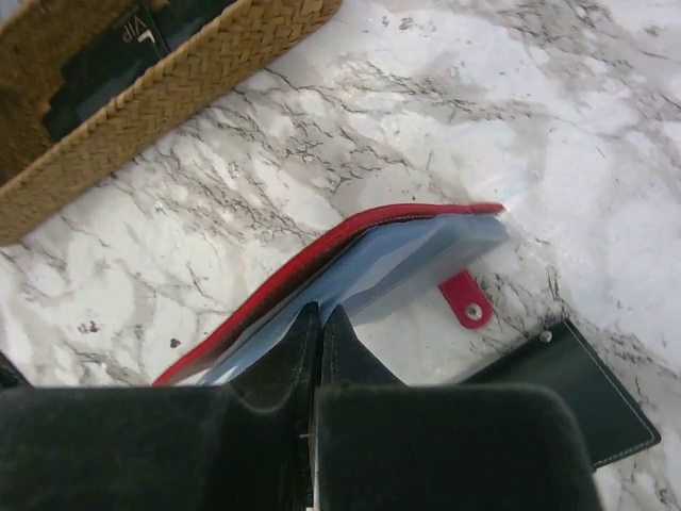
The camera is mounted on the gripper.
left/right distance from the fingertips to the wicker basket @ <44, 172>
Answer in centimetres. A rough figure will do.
left by 19 cm
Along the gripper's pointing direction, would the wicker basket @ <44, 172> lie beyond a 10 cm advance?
yes
